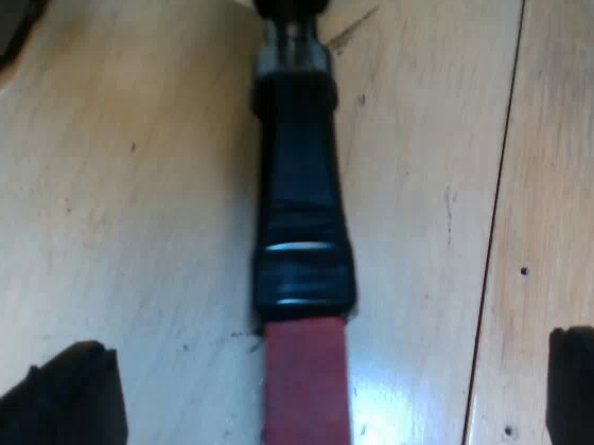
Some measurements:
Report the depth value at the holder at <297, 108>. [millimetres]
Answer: around 176 millimetres
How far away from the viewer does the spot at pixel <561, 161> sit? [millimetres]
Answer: around 305 millimetres
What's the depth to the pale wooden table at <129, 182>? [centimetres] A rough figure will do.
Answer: around 31 centimetres
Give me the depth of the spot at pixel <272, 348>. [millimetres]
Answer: around 151 millimetres
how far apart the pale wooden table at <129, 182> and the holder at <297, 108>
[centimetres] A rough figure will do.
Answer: around 16 centimetres
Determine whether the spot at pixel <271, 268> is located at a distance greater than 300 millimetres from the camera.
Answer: no
